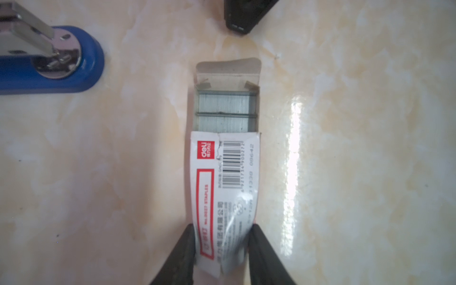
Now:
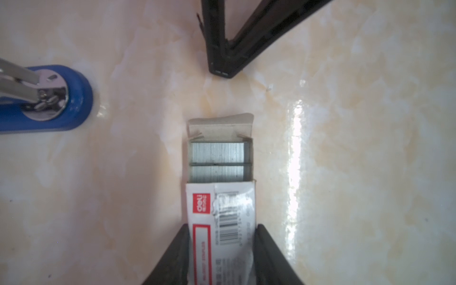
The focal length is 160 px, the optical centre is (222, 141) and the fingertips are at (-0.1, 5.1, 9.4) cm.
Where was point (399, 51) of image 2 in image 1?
[402, 25]
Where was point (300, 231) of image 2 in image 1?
[306, 195]
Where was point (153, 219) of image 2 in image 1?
[161, 181]
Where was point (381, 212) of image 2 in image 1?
[384, 177]
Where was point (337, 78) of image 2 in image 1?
[343, 48]
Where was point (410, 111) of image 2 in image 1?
[412, 82]
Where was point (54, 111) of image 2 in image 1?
[66, 71]
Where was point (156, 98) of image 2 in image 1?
[166, 63]
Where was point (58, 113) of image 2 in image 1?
[70, 72]
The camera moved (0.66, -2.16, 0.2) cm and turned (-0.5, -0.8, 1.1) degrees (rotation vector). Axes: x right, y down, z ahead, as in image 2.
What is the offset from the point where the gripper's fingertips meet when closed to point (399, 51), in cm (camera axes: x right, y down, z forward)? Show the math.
Match in image 1: (402, 25)
Lens distortion: small, but non-square pixels can throw off triangulation
Estimated depth ≈ 10.1 cm
Right of the camera ≈ 11.2 cm
Down from the camera ≈ -5.3 cm
From the fingertips = (right, down, depth) − fingertips = (11.2, -5.3, 10.1) − (-0.1, 5.1, 9.4) = (11.3, -10.4, 0.7) cm
Between the fingers? no
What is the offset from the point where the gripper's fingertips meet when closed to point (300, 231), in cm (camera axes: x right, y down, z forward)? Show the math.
Match in image 1: (306, 195)
Lens distortion: small
With the camera's turn undone = (306, 195) rotated by (0.5, 0.8, -1.1) degrees = (310, 192)
Disparity in y = 192 − 231 = -39 px
Pixels from centre = 192 − 141 = 51 px
Depth = (focal length × move down − pixels from centre × move ahead) ÷ disparity = (160 × (-2.16) − 51 × 0.2) ÷ (-39) = (-345.6 − 10.2) ÷ (-39) = -355.8 ÷ (-39) = 9.1 cm
Right of the camera ≈ 4.5 cm
Down from the camera ≈ 4.8 cm
From the fingertips = (right, down, depth) − fingertips = (4.5, 4.8, 9.1) − (-0.1, 5.1, 9.4) = (4.6, -0.3, -0.3) cm
Between the fingers? maybe
